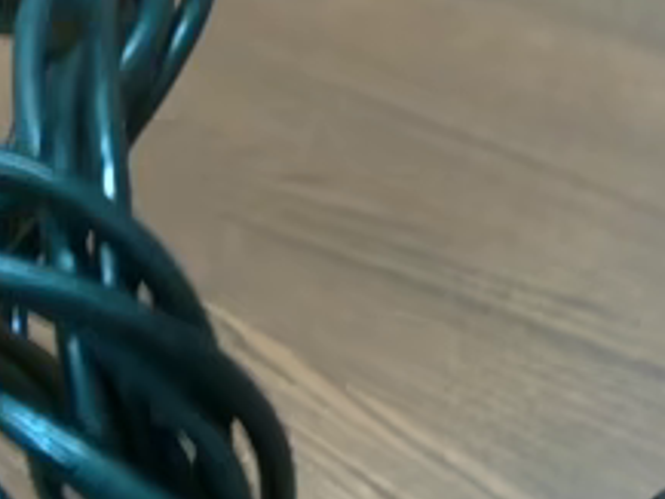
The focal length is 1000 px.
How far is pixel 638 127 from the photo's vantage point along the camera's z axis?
650 mm

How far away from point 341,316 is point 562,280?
0.122 m

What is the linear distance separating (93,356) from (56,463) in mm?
12

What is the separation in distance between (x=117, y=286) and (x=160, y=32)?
2.62 inches

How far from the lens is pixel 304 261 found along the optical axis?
56.7 centimetres

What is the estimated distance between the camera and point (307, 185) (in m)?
0.618

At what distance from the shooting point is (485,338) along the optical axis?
52.3 cm

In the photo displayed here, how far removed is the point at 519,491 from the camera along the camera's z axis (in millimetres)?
457

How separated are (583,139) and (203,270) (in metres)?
0.258

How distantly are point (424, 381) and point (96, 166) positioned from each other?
1.329ft

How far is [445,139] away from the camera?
25.55 inches

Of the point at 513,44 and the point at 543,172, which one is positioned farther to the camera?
the point at 513,44

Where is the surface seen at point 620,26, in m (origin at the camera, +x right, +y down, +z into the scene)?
(0.205, -0.161, 0.732)

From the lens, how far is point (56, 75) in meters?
0.122

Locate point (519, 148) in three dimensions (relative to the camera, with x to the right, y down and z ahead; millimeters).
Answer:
(116, -64, 638)

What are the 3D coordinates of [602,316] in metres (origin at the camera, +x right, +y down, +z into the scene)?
(0.138, 0.035, 0.533)

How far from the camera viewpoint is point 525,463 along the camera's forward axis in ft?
1.530

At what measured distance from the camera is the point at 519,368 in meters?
0.507

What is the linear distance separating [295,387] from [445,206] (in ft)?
0.528
